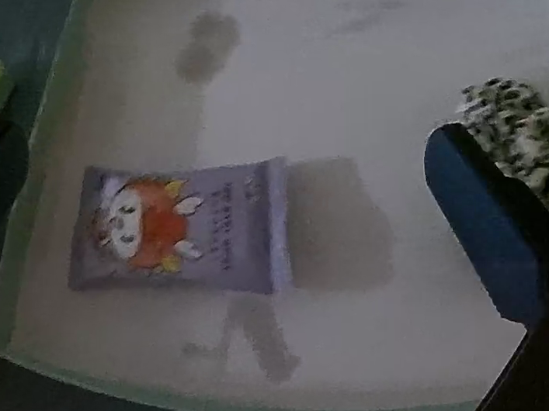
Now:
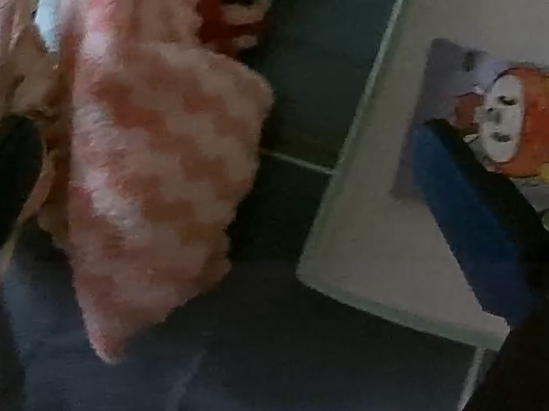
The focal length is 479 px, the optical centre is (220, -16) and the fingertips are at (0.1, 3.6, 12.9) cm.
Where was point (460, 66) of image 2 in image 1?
[97, 187]
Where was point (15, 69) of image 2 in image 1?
out of view
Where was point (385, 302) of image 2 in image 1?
[83, 373]
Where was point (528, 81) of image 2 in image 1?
[144, 191]
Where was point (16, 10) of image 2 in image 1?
out of view
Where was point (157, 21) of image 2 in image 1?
out of view
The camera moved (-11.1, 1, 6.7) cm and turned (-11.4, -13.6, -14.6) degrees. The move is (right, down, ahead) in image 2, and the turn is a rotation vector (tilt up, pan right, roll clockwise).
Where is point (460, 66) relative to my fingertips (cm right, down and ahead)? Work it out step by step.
In image 1: (97, 187)
Lens distortion: too large to triangulate
Depth by eye ≈ 15.8 cm
Right of the camera ≈ 8.8 cm
Down from the camera ≈ 3.0 cm
From the fingertips = (right, down, depth) - fingertips = (8.8, 3.0, 15.8) - (0.1, 3.6, 12.9) = (8.7, -0.6, 2.9) cm
Between the fingers? no
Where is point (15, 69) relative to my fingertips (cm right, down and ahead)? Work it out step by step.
In image 1: out of view, so can't triangulate
Depth by eye ≈ 13.9 cm
Right of the camera ≈ -6.5 cm
Down from the camera ≈ 2.7 cm
From the fingertips = (right, down, depth) - fingertips = (-6.5, 2.7, 13.9) - (0.1, 3.6, 12.9) = (-6.6, -0.9, 1.0) cm
Between the fingers? no
